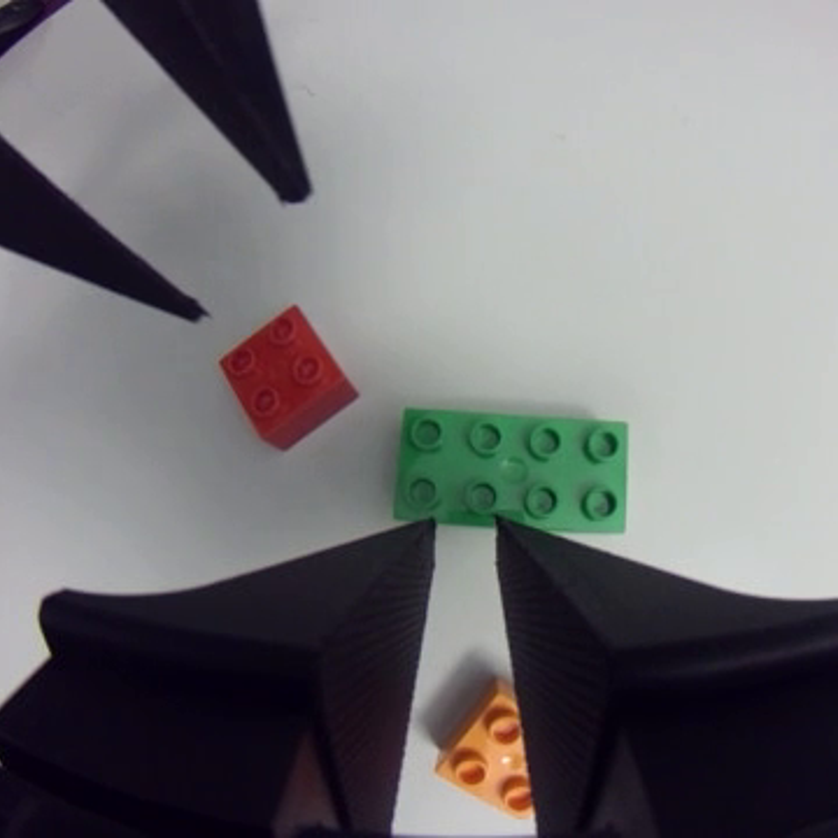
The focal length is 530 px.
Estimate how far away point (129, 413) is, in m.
0.17
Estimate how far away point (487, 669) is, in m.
0.14
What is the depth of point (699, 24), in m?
0.23
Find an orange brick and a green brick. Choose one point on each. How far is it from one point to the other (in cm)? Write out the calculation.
Orange brick: at (480, 764), depth: about 11.6 cm
Green brick: at (531, 469), depth: about 14.2 cm
Difference in the image plane: about 7.9 cm
Depth difference = 14.2 - 11.6 = 2.6 cm
Total distance = sqrt(difference in the image plane^2 + depth difference^2) = sqrt(7.9^2 + 2.6^2) = 8.3 cm
